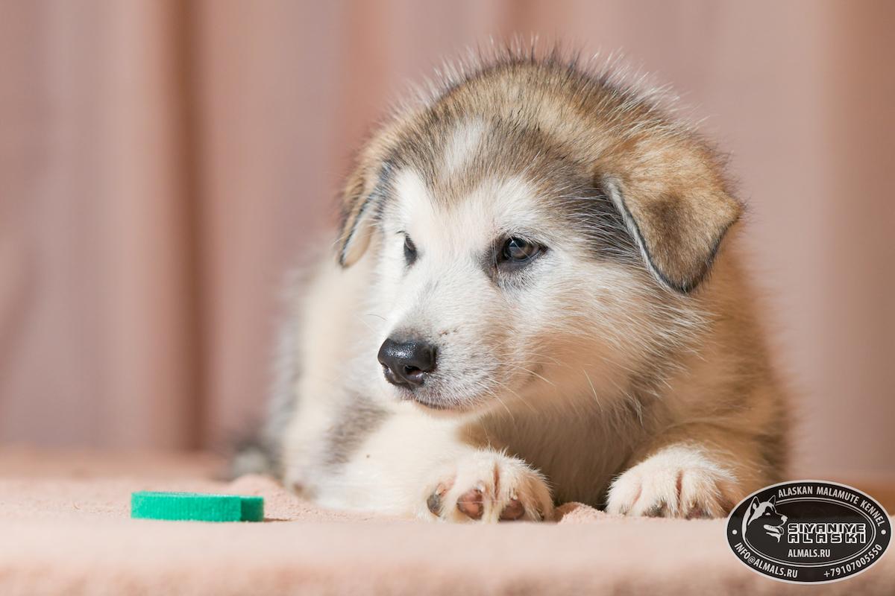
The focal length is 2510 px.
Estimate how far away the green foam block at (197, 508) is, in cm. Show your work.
Edge pixels: (130, 504), (264, 509)
Real size ≈ 5.0 cm
Size in pixels = √((264 - 130)² + (509 - 504)²) = 134 px
Depth = focal length · real size / size in pixels = 2510 · 5.0 / 134 = 93.7 cm
